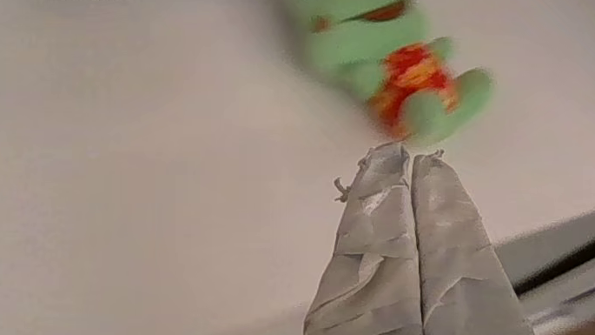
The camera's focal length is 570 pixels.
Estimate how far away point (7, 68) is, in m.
0.438
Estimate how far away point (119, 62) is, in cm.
47.0
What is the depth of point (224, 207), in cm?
43.2
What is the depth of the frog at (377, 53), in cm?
49.9
